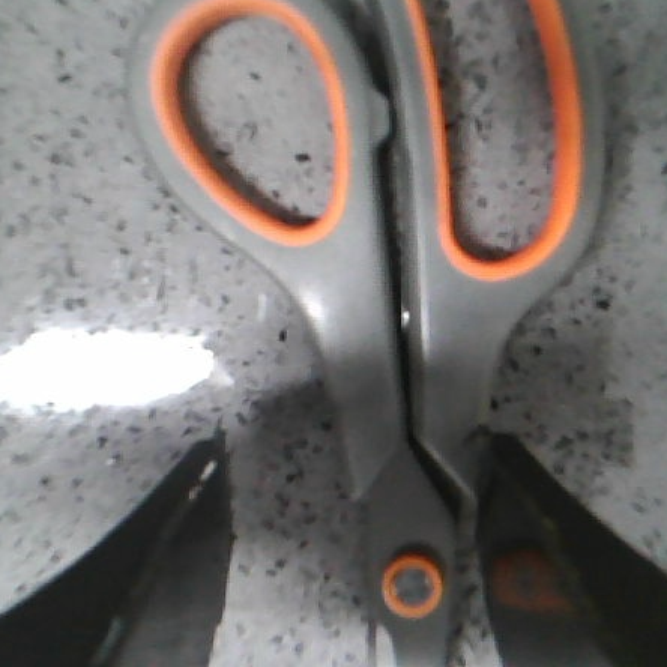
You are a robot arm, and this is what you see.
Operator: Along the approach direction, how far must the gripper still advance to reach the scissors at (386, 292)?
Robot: 2.3 centimetres
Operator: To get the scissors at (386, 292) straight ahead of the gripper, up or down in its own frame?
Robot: up
